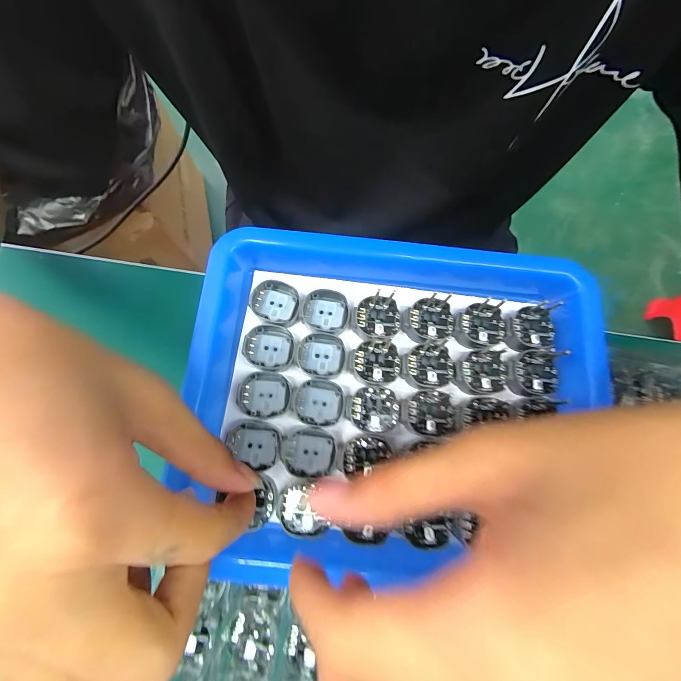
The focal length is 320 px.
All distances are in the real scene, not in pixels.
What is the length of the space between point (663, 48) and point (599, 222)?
1126mm

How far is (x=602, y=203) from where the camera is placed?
1.065 meters

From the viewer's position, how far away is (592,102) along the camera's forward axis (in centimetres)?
18.5

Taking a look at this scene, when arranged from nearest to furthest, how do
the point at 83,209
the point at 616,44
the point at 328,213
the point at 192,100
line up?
1. the point at 616,44
2. the point at 192,100
3. the point at 328,213
4. the point at 83,209

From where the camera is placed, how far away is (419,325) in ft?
0.606

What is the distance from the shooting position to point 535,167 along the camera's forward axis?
0.225 metres

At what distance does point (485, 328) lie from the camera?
185 mm

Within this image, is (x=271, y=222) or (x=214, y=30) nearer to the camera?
(x=214, y=30)

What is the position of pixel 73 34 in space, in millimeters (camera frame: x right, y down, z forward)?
(-134, -154, 163)

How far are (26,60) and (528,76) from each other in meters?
0.253

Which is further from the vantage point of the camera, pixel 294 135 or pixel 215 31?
pixel 294 135

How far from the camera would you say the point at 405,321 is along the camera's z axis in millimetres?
185

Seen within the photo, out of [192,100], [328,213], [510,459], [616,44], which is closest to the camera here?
[510,459]

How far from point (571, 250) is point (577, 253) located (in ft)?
0.076

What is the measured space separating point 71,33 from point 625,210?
1.391 m

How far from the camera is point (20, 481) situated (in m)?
0.073

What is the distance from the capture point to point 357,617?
79 mm

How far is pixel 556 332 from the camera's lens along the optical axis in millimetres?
185

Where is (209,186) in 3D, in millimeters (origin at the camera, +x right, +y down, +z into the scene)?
(-405, -477, 1001)

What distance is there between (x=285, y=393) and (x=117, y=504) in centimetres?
10.0

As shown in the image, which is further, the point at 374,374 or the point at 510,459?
the point at 374,374

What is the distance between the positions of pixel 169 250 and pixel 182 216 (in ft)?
0.392

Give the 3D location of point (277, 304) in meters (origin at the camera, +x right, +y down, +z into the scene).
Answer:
(-0.037, -0.021, 0.188)
